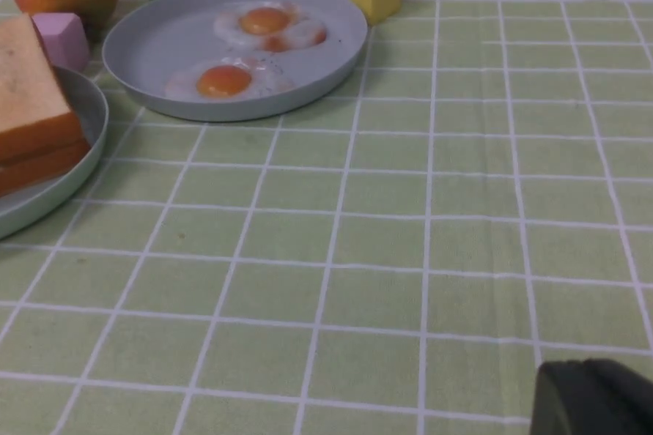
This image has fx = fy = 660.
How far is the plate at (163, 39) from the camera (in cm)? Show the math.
Physical size ≈ 18.3 cm
Opposite edges: (102, 55), (362, 47)
Size in the image = √((362 - 102)² + (55 - 47)²) = 260 px
Distance from the camera = focal length × physical size / size in the image = 660 × 18.3 / 260 = 46.5 cm
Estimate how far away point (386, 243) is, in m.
0.338
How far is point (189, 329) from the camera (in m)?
0.305
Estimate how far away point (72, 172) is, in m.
0.363
